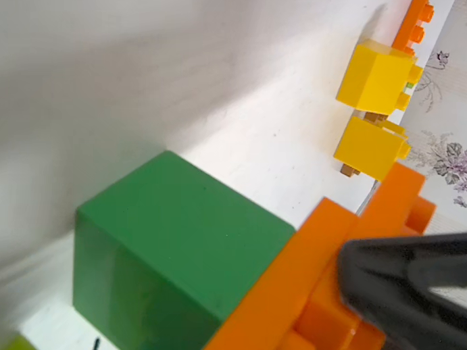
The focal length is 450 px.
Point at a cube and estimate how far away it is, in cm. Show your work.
Location: (171, 256)
Opposite edges: (90, 200), (232, 311)
Span in the image = √((232 − 90)² + (311 − 200)²) = 180 px
Physical span ≈ 3.8 cm
Depth = focal length × physical span ÷ span in the image = 450 × 3.8 ÷ 180 = 9.5 cm
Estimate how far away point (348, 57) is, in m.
0.245
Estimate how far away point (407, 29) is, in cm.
34.1
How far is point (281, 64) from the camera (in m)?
0.164
